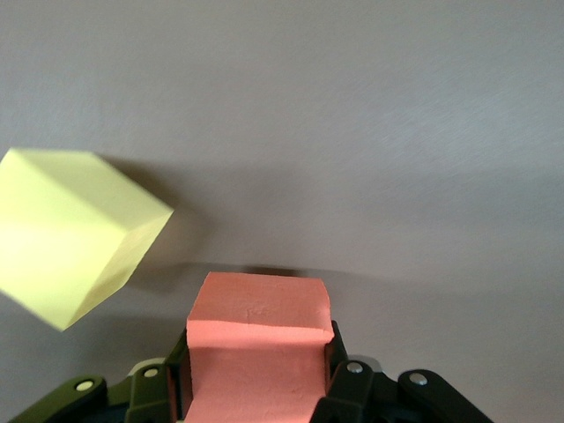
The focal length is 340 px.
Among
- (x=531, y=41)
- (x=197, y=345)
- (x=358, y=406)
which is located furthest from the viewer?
(x=531, y=41)

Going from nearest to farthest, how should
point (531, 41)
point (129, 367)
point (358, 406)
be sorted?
point (358, 406)
point (531, 41)
point (129, 367)

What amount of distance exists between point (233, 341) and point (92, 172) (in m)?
0.121

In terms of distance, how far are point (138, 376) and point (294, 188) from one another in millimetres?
127

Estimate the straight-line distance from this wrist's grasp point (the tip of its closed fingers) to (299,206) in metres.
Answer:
0.078

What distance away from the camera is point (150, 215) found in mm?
180

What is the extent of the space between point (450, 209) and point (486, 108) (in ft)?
0.197

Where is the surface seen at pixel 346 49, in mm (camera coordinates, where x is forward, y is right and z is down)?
(190, 35, -92)

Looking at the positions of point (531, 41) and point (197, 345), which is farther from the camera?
point (531, 41)

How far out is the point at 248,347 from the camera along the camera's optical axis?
0.131 metres

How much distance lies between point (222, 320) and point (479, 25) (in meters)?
0.203

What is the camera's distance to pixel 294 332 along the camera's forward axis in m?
0.131

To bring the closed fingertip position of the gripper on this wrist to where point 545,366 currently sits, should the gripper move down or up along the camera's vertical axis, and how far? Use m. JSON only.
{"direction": "down", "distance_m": 0.037}

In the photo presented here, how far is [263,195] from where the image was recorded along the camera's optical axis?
20.4cm

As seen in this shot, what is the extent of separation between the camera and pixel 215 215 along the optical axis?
20.7cm

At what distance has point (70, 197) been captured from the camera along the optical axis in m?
0.146

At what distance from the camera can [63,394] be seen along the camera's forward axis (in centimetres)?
10.1

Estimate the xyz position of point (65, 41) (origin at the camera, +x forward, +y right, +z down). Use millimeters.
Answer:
(196, -127, -99)

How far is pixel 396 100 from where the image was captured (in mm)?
193

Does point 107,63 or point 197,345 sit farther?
point 107,63

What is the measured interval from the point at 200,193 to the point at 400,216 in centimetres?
12.1

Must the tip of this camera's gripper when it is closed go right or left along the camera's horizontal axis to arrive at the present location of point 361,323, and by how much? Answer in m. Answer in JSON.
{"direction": "right", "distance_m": 0.060}

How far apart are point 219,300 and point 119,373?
5.30 inches

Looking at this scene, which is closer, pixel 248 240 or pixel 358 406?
pixel 358 406

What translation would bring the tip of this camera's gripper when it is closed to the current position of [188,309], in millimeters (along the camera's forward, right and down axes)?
(51, -50, 2)

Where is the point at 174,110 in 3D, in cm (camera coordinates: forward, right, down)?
(19.9, -6.4, -6.0)

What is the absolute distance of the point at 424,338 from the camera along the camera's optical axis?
0.704 ft
